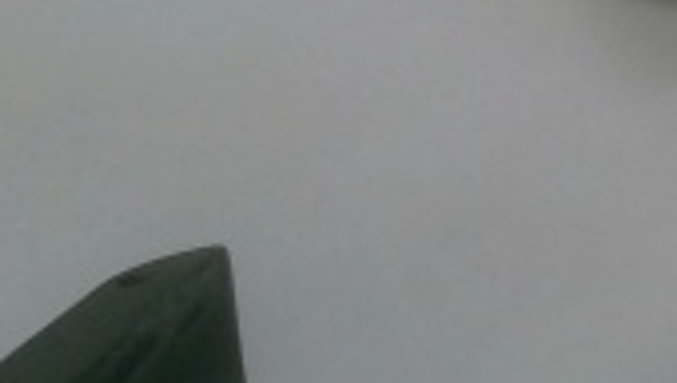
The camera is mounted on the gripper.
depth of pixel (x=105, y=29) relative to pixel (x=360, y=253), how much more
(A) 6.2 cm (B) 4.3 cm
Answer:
(A)
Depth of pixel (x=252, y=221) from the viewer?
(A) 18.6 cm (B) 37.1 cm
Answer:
(A)
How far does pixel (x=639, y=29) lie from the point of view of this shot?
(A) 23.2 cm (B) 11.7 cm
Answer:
(A)
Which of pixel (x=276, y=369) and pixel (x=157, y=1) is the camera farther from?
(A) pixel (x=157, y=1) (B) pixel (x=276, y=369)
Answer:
(A)
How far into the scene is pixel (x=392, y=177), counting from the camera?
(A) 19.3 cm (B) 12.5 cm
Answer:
(A)
